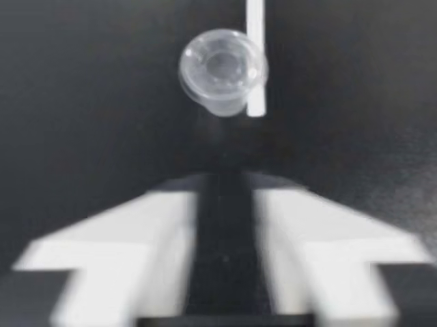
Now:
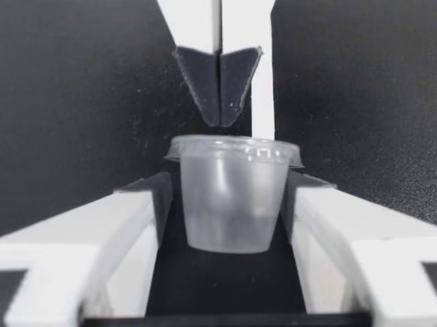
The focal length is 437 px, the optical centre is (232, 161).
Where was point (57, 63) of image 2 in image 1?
[118, 19]
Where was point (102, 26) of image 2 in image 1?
out of view
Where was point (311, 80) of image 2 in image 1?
[286, 31]
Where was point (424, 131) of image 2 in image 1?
[358, 62]
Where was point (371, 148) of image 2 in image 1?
[324, 72]
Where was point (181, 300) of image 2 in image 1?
[203, 160]
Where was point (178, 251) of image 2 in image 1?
[201, 132]
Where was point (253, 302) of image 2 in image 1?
[247, 161]
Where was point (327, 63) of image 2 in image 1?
[298, 19]
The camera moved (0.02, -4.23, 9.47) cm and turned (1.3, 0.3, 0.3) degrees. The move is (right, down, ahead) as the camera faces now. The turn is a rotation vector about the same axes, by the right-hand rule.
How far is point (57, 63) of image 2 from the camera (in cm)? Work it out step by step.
Same point in image 1: (118, 19)
Lens distortion: small
Corrected for the turn = (118, 19) rotated by (-1.3, -0.3, -0.3) degrees = (116, 30)
Disparity in x = 116 - 57 = 59 px
Pixels from centre = 116 - 232 = -116 px
Depth = (focal length * move right - pixels from centre * move ahead) / disparity = (437 * 0.02 - (-116) * 9.47) / 59 = (8.74 - (-1098.52)) / 59 = 1107.26 / 59 = 18.8 cm
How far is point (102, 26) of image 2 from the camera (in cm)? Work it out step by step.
Same point in image 1: out of view, so can't triangulate
Estimated depth ≈ 19.2 cm
